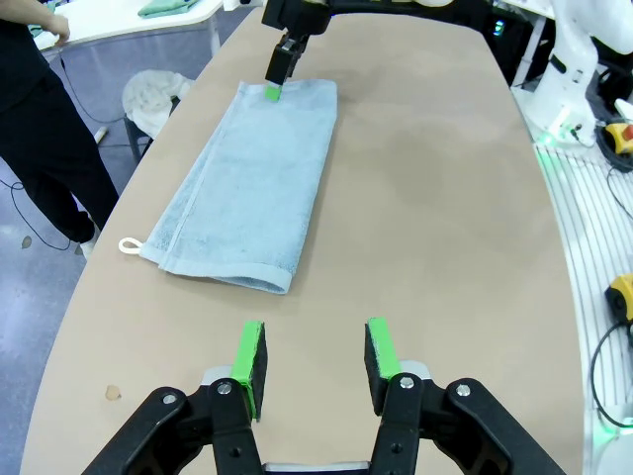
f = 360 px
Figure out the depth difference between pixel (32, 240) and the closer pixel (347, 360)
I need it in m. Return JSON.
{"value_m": 1.136}

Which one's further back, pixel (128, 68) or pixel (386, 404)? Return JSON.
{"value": "pixel (128, 68)"}

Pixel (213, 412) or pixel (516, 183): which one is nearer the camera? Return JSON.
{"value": "pixel (213, 412)"}

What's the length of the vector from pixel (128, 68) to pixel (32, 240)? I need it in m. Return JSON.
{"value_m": 1.624}

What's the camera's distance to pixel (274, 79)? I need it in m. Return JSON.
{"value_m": 0.469}

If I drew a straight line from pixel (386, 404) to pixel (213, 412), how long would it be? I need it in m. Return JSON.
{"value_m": 0.048}

